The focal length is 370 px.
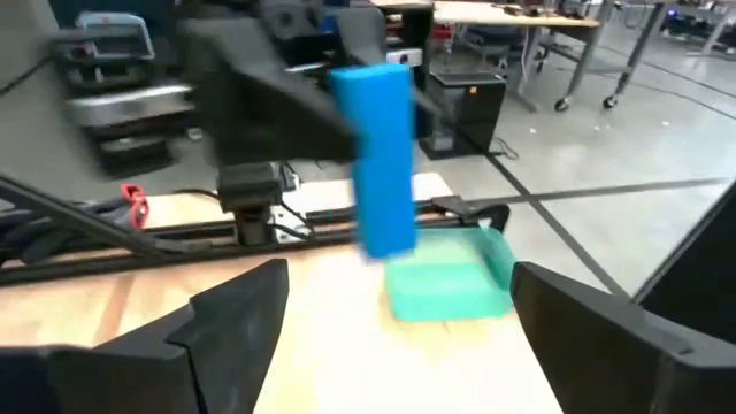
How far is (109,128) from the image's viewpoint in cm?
15.0

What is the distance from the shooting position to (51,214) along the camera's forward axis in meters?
0.464

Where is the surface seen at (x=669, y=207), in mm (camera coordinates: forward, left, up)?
(2297, -1868, 14)

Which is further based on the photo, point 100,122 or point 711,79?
point 711,79

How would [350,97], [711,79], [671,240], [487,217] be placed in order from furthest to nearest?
[711,79], [671,240], [487,217], [350,97]

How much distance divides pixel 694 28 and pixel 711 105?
261.0 cm

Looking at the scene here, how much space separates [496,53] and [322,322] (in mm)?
3892

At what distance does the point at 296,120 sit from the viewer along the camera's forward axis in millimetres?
129

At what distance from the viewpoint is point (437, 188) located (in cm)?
76.4

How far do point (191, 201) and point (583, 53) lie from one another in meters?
3.600

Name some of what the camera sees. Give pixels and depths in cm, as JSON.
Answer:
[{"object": "teal bin", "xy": [451, 282], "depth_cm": 57.4}]

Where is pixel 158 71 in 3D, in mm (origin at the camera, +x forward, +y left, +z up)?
(154, 88, 58)

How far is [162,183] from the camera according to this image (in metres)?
2.076

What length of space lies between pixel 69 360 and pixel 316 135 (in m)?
0.099

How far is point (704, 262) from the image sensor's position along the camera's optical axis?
1235mm

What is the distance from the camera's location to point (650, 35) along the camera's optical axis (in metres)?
3.223

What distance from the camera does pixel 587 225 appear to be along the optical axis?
82.58 inches
